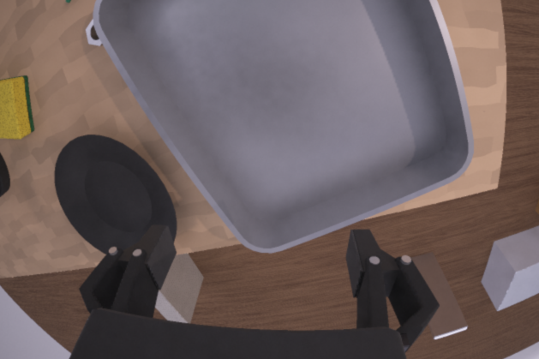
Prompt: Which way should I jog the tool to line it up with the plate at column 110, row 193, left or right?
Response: left

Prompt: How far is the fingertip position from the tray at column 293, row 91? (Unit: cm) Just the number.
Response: 13.8

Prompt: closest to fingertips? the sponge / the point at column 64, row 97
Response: point at column 64, row 97

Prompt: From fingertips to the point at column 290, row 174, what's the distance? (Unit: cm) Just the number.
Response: 12.9

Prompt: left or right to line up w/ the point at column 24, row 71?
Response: left

